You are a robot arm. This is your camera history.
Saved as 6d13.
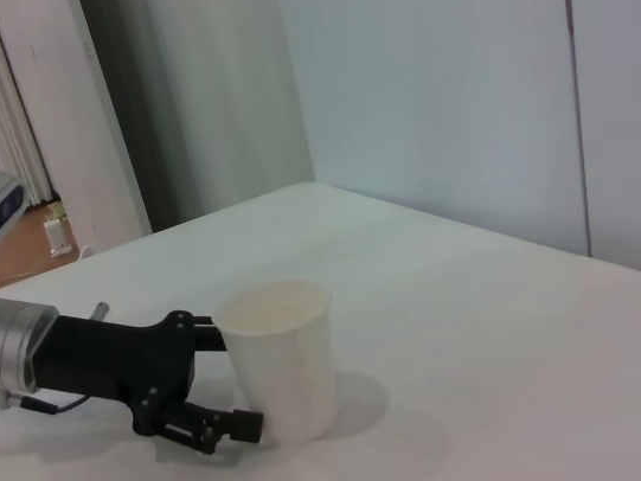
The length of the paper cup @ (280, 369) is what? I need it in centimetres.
9.7
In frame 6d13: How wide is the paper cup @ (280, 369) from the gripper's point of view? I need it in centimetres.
5.9
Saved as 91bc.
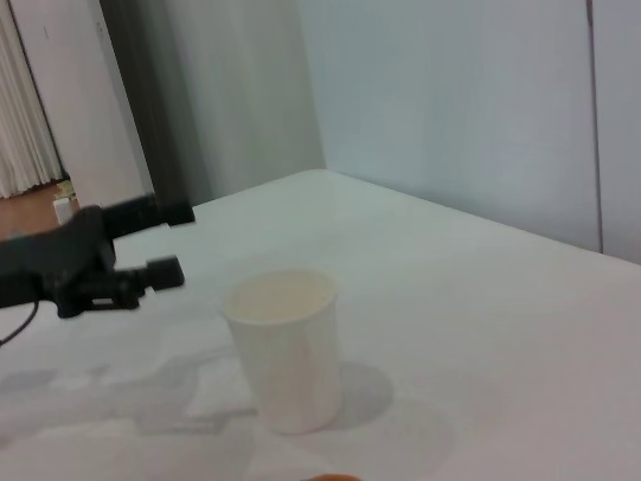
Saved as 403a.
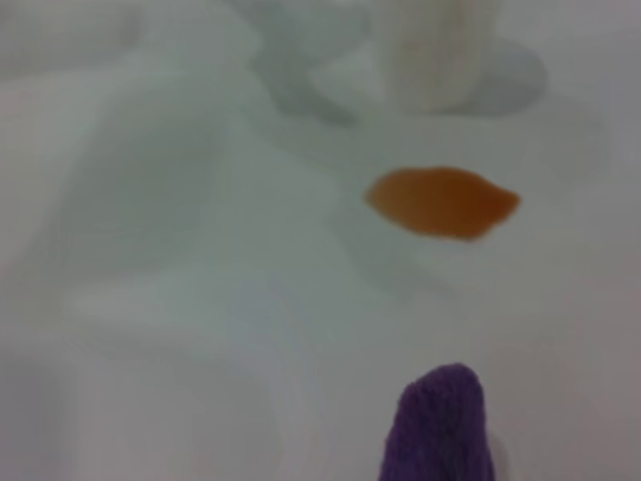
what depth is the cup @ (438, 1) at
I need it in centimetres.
30.9
